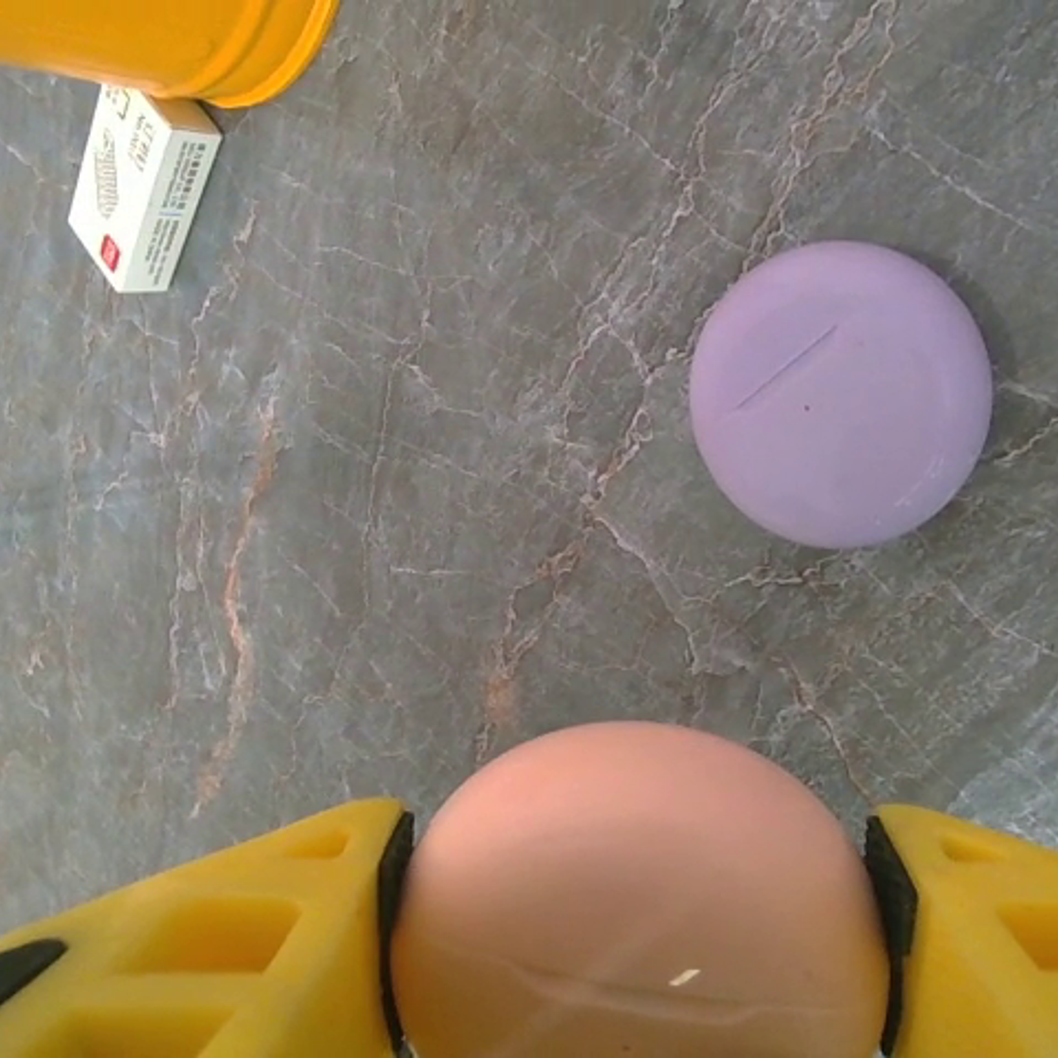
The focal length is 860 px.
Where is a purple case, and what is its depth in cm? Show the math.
Position in the image: (838, 393)
Endpoints: (772, 257), (908, 529)
Apparent size = √((908 - 772)² + (529 - 257)²) = 304 px
Real size ≈ 4.8 cm
Distance from the camera = focal length × real size / apparent size = 860 × 4.8 / 304 = 13.6 cm
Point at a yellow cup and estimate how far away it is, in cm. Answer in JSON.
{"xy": [155, 36], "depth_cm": 17.7}
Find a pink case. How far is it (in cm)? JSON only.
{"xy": [642, 882], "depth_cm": 7.3}
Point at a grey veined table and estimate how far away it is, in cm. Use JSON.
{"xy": [331, 574], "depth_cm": 24.4}
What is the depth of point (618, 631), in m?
0.19
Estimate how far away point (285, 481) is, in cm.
24.6
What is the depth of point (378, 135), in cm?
19.7
